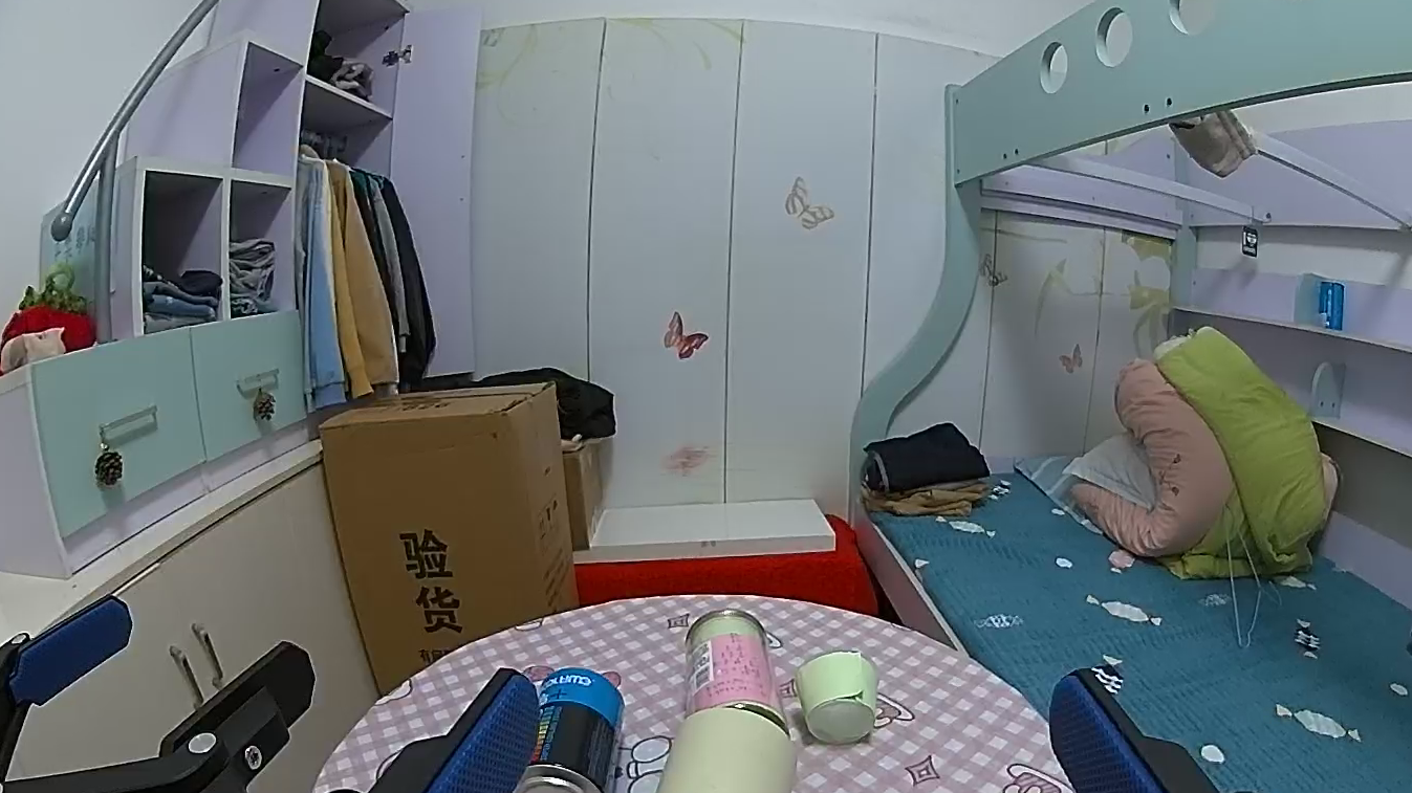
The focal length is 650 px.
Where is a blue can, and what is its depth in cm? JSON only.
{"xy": [581, 709], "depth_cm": 39.1}
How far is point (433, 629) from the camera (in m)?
1.17
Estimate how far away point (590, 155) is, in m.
1.58
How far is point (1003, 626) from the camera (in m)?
1.17
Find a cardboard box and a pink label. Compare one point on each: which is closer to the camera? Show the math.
Cardboard box: at (581, 459), depth: about 155.5 cm
Pink label: at (732, 662), depth: about 44.5 cm
Compare the depths: 44.5 < 155.5
Answer: pink label
